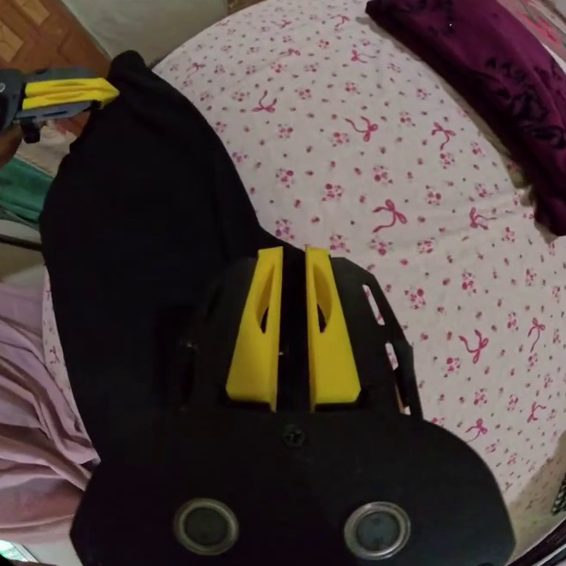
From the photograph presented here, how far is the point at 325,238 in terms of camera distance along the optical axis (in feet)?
0.81

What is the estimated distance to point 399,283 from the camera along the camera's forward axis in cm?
23.6

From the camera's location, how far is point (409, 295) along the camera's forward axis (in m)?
0.23

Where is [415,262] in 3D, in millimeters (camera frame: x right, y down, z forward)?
(141, -18, 234)

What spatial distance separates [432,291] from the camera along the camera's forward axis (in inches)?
9.06

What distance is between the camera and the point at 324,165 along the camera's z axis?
252mm

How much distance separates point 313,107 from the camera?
0.841 feet

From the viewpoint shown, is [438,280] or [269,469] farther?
[438,280]

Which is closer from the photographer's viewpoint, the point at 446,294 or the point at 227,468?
the point at 227,468

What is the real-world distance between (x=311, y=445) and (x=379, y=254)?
22.3cm

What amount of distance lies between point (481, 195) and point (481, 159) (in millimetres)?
54

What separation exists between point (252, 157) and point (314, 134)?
0.08m

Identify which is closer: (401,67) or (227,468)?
(227,468)

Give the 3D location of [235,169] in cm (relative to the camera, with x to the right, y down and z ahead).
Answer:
(-5.8, -13.4, 26.6)

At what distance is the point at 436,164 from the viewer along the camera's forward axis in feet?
0.76

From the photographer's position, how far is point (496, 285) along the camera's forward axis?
8.56 inches

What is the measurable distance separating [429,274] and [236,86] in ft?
1.18

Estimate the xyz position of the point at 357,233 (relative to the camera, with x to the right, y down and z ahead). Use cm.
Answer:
(7.9, -5.1, 24.4)

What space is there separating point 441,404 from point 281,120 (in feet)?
1.29

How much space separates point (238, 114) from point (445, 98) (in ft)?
0.98

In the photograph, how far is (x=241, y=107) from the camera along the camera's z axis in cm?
27.1
